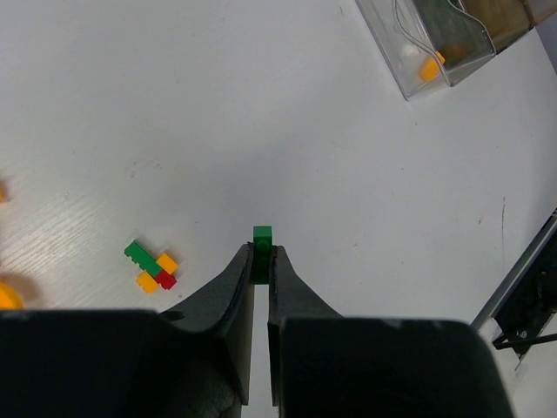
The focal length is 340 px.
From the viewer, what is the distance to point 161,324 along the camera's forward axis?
0.114ft

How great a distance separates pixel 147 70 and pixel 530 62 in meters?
0.52

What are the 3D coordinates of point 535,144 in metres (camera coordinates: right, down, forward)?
(0.370, -0.096, 0.483)

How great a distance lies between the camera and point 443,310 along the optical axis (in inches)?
16.19

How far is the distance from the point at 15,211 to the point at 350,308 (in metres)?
0.31

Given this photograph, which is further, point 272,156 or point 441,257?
point 441,257

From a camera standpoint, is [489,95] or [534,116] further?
[534,116]

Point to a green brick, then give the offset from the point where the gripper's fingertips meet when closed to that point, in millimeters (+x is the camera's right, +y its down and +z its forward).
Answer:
(262,236), offset (0, -7, -9)

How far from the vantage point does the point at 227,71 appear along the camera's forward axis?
0.31 metres

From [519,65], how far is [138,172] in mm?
519

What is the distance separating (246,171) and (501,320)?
0.39 meters

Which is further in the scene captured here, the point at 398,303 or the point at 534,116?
the point at 534,116

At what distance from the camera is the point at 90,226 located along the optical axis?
10.53 inches

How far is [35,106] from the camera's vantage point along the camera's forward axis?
0.832 ft

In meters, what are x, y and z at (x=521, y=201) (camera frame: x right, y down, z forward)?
(0.341, -0.013, 0.470)

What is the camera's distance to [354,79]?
364mm

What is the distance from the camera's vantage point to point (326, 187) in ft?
1.15

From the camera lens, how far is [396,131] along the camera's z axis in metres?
0.39
